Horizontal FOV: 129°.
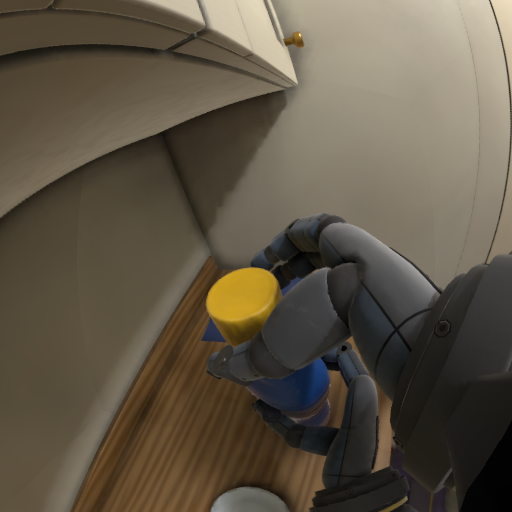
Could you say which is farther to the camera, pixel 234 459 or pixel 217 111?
pixel 217 111

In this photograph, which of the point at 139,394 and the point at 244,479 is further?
the point at 139,394

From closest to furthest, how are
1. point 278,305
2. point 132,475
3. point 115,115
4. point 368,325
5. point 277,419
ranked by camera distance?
1. point 368,325
2. point 278,305
3. point 115,115
4. point 277,419
5. point 132,475

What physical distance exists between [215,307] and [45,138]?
143 millimetres

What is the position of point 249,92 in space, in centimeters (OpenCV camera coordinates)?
(-0.9, -23.2, 26.6)

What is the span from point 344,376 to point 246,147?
16.82 inches

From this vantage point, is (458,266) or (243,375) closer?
(243,375)

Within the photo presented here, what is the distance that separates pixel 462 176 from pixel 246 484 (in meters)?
0.669

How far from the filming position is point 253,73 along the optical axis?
0.163 metres

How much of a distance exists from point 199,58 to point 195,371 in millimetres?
455

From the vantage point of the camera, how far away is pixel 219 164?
0.466 metres

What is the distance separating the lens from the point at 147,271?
41.4cm

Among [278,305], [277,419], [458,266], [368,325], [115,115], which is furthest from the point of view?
[458,266]

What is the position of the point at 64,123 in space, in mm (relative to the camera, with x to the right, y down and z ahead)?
(-97, -67, 72)

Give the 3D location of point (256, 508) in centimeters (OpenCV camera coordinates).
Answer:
(0.1, 33.5, 16.7)

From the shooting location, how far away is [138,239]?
39.6 cm

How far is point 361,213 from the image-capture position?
1.472ft

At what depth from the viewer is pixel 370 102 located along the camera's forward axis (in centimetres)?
30.7

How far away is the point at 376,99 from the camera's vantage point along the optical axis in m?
0.299

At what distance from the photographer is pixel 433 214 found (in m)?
0.391

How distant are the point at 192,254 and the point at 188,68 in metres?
0.496

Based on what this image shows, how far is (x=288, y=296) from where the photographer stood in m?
0.080

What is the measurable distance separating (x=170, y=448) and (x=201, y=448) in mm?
59
